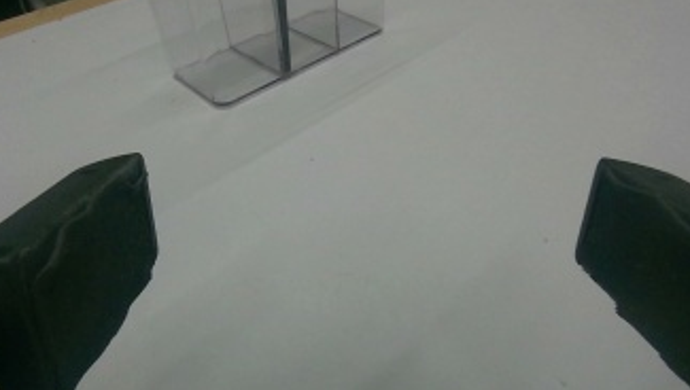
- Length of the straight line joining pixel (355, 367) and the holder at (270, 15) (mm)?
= 178
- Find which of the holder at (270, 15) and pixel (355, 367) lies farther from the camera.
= holder at (270, 15)
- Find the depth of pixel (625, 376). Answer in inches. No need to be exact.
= 5
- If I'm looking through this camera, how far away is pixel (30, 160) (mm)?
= 218
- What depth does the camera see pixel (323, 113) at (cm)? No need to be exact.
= 24
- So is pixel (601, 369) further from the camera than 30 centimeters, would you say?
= No.
